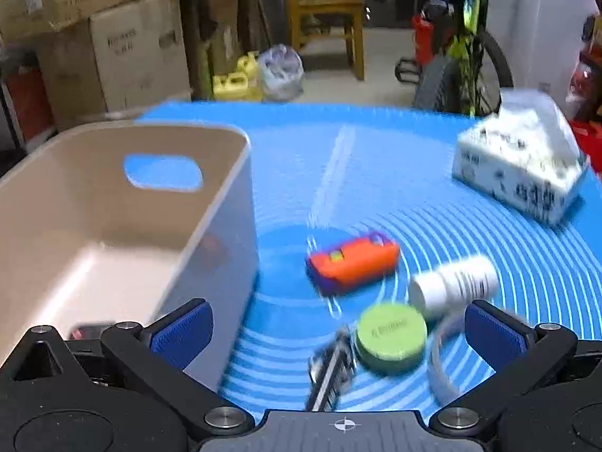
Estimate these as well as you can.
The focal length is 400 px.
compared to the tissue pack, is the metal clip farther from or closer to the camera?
closer
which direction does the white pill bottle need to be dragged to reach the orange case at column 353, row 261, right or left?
left
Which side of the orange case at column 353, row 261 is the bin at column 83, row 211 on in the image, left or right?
left
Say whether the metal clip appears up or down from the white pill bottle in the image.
down
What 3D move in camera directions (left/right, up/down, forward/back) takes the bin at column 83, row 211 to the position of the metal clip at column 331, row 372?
24.0 cm to the right, 10.0 cm down, 8.5 cm back
